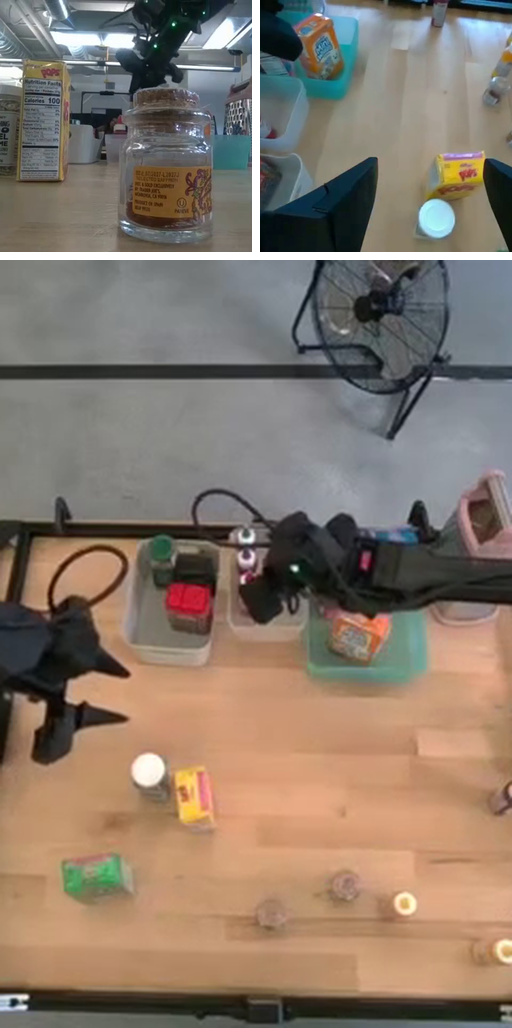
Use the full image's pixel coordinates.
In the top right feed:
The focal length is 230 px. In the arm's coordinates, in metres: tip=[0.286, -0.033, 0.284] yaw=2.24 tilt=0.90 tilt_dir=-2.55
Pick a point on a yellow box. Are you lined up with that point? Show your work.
Yellow box: at (458, 173)
Where the gripper would land, going straight down: (398, 236)
Error right in the picture ≈ 0.069 m
Error up in the picture ≈ 0.059 m
Picture right, in the arm's axes = (cos(yaw), sin(yaw)) = (cos(2.24), sin(2.24)) = (-0.620, 0.784)
Picture up, in the arm's axes = (-sin(yaw), cos(yaw)) = (-0.784, -0.620)
Move = error right * picture right + error up * picture up = 0.069 * (-0.620, 0.784) + 0.059 * (-0.784, -0.620) = (-0.089, 0.018) m
Goal = tip + move = (0.286, -0.033) + (-0.089, 0.018) = (0.197, -0.015) m
Distance to move = sqrt((-0.089)^2 + 0.018^2) = 0.091 m
Lined up (within 0.02 m)? 0.091 >= 0.02, so no
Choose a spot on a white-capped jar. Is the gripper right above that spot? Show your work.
White-capped jar: at (436, 217)
Where the gripper would land, going straight down: (398, 236)
Error right in the picture ≈ 0.041 m
Error up in the picture ≈ 0.010 m
Picture right, in the arm's axes = (cos(yaw), sin(yaw)) = (cos(2.24), sin(2.24)) = (-0.620, 0.784)
Picture up, in the arm's axes = (-sin(yaw), cos(yaw)) = (-0.784, -0.620)
Move = error right * picture right + error up * picture up = 0.041 * (-0.620, 0.784) + 0.010 * (-0.784, -0.620) = (-0.033, 0.026) m
Goal = tip + move = (0.286, -0.033) + (-0.033, 0.026) = (0.253, -0.007) m
Distance to move = sqrt((-0.033)^2 + 0.026^2) = 0.042 m
Lined up (within 0.02 m)? 0.042 >= 0.02, so no
